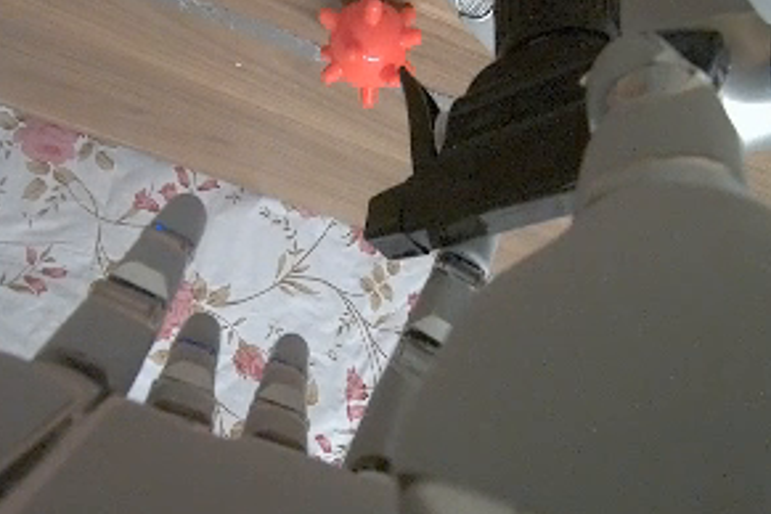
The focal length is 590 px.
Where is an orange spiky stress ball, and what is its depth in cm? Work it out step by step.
Position in the image: (369, 30)
Endpoints: (321, 11), (401, 67)
Size in pixels = sqrt((401 - 321)^2 + (67 - 11)^2) = 98 px
Physical size ≈ 5.8 cm
Depth = focal length * physical size / size in pixels = 590 * 5.8 / 98 = 34.9 cm
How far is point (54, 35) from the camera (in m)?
0.48
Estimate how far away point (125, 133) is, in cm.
61.2
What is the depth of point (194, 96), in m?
0.52
